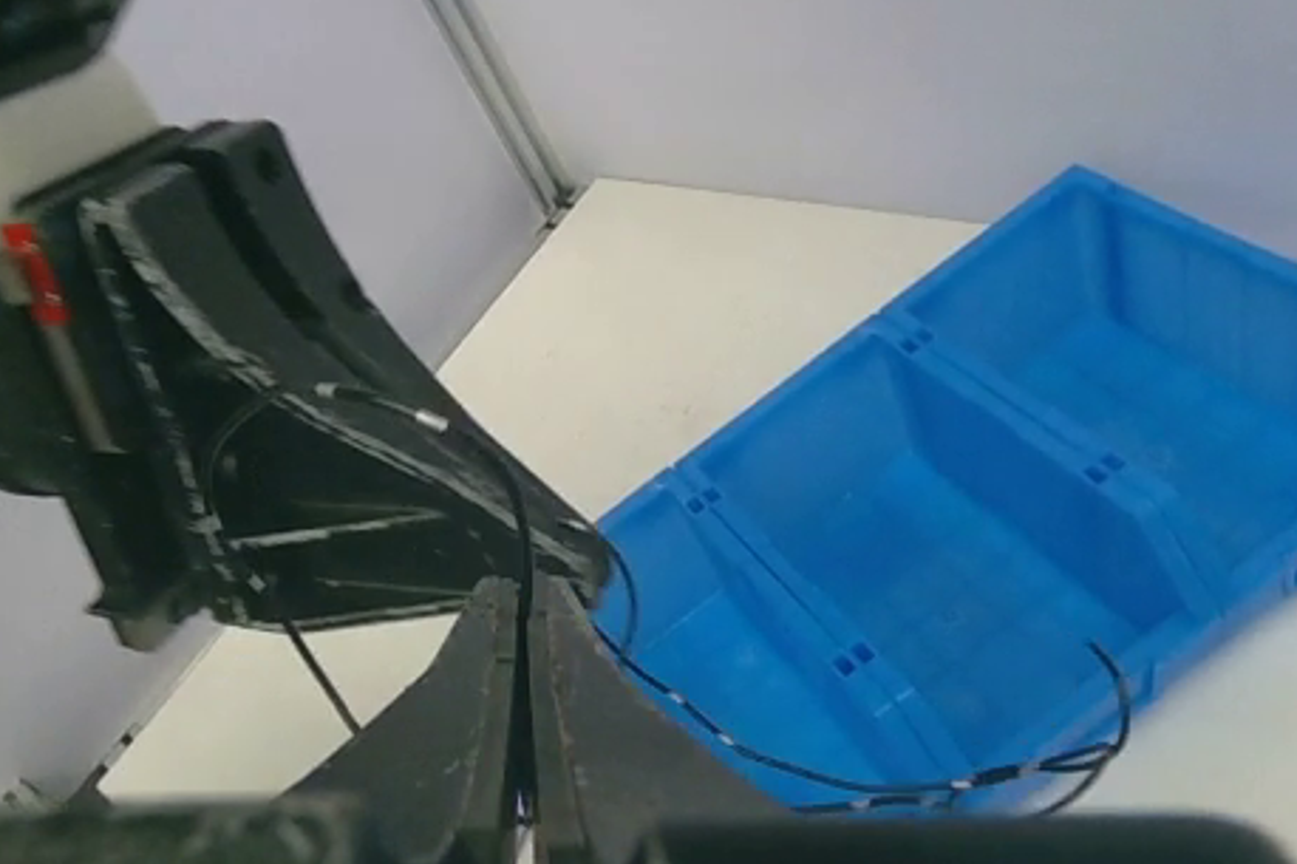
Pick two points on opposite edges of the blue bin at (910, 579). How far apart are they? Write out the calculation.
Actual size ≈ 24.5 cm
Opposite edges: (889, 307), (1165, 677)
Size in pixels = √((1165 − 889)² + (677 − 307)²) = 462 px
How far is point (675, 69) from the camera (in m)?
0.878
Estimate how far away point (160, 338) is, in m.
0.213
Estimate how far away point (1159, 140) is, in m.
0.667
